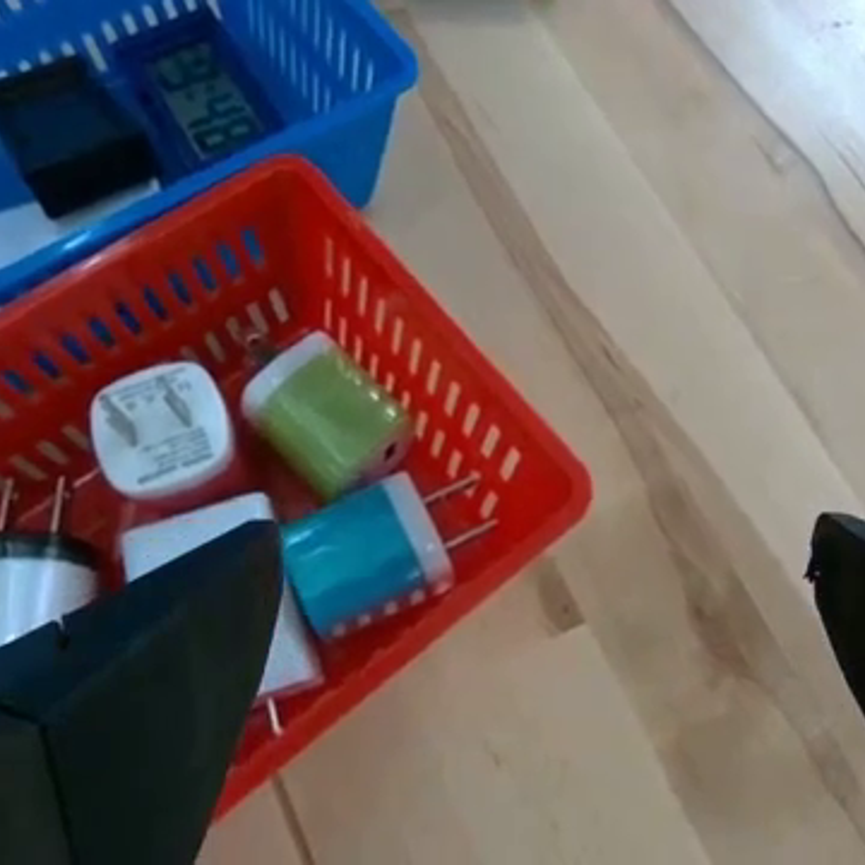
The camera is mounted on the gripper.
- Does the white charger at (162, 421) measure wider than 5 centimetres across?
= nope
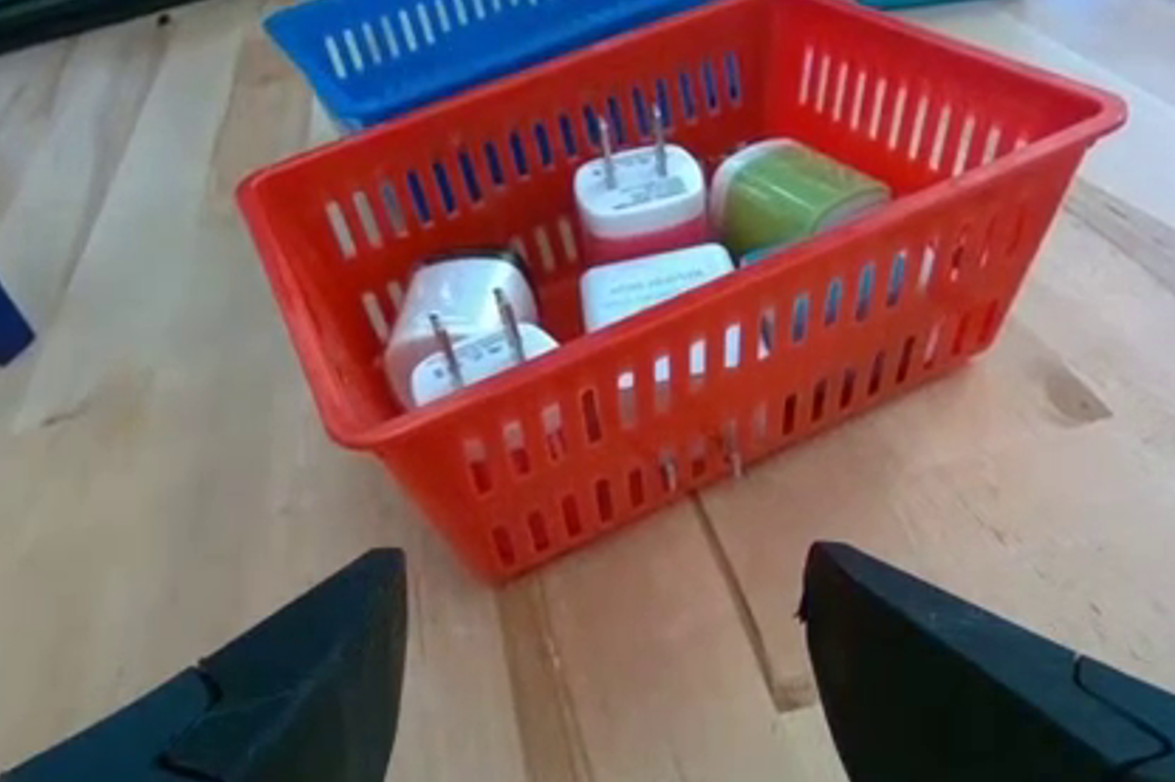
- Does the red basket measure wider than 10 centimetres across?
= yep
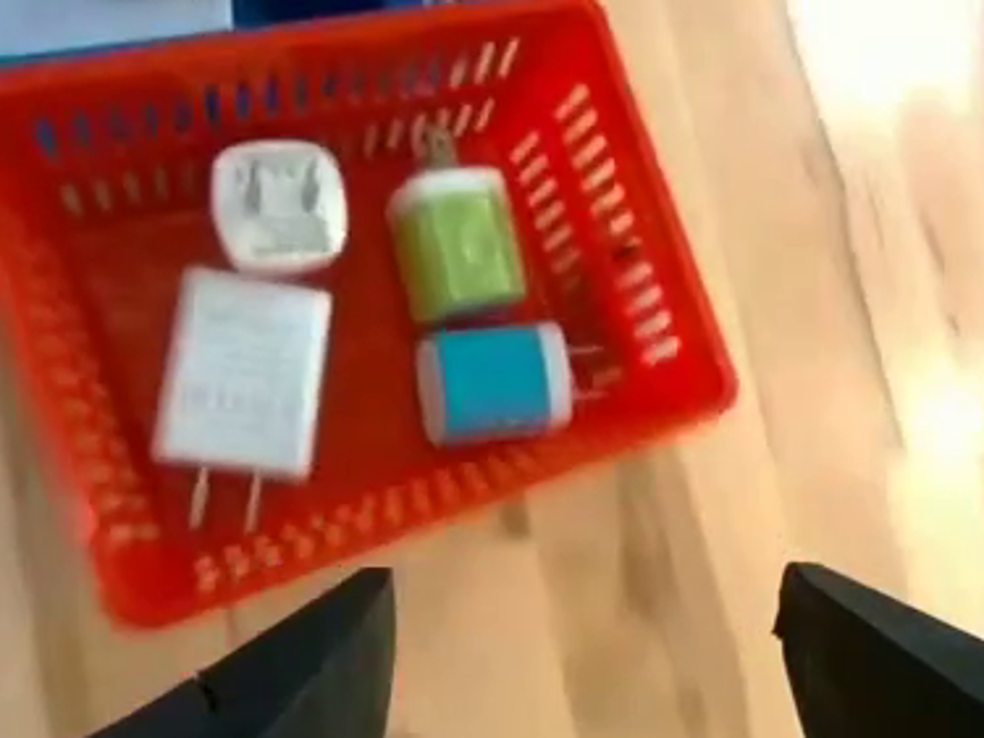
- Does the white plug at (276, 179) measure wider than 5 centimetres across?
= nope
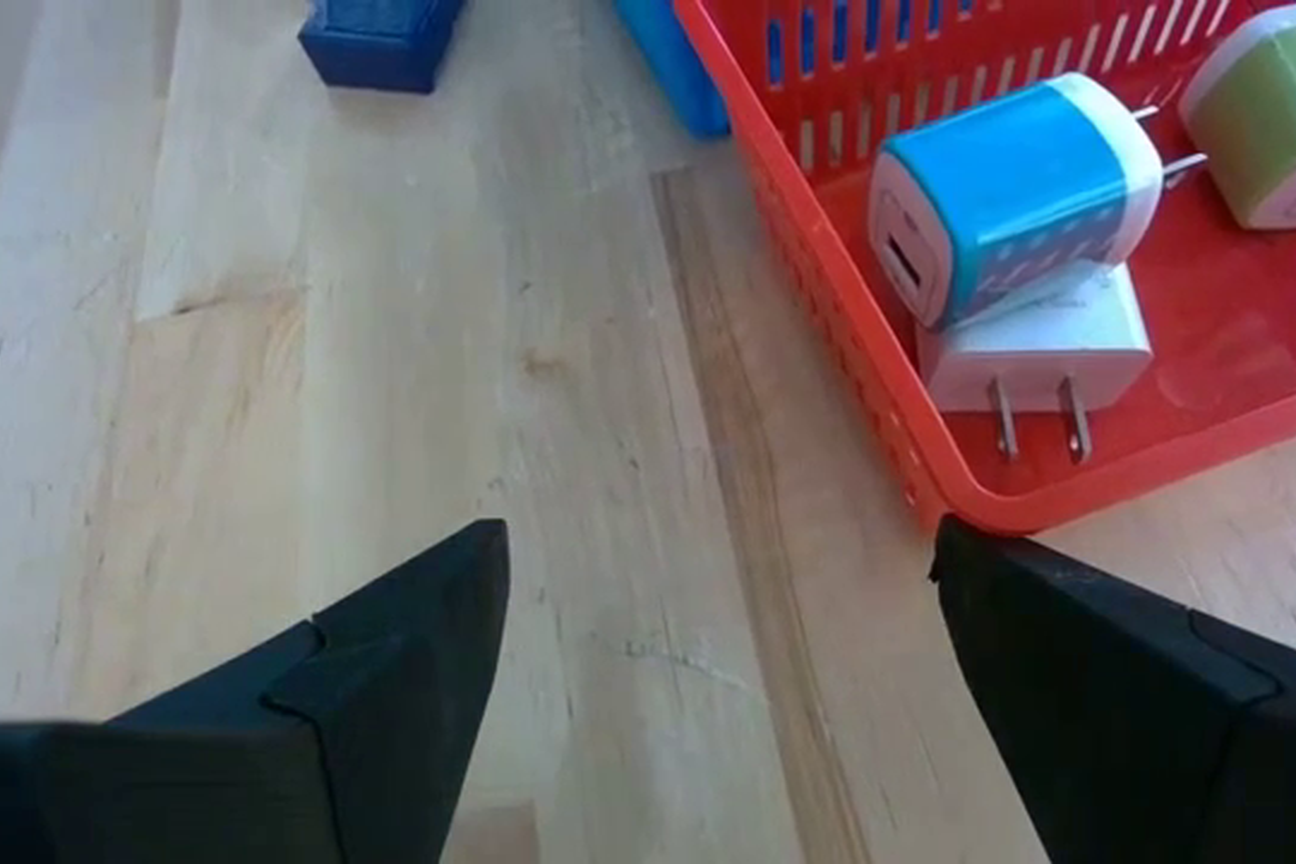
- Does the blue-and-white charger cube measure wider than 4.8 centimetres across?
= nope
